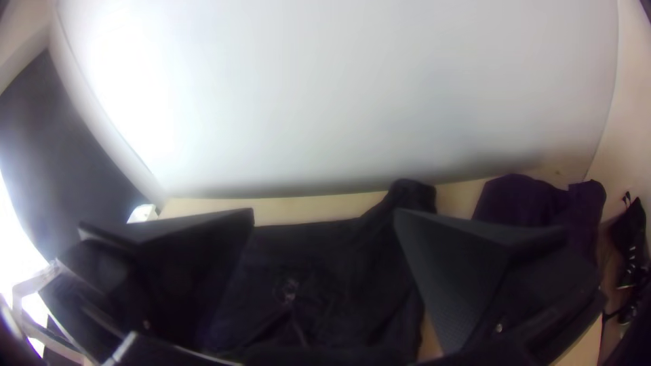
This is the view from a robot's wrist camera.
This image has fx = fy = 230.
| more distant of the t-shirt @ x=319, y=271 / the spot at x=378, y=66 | spot at x=378, y=66 |
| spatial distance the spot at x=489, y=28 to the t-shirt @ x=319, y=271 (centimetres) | 49.8 |
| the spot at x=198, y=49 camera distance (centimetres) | 43.3 |
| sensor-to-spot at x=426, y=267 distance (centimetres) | 7.5 |
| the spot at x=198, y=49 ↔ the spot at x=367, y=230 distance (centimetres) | 51.7 |
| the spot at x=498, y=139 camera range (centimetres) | 42.0 |
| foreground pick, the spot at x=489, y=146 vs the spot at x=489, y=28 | spot at x=489, y=28 |
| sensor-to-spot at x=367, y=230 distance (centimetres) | 36.2 |
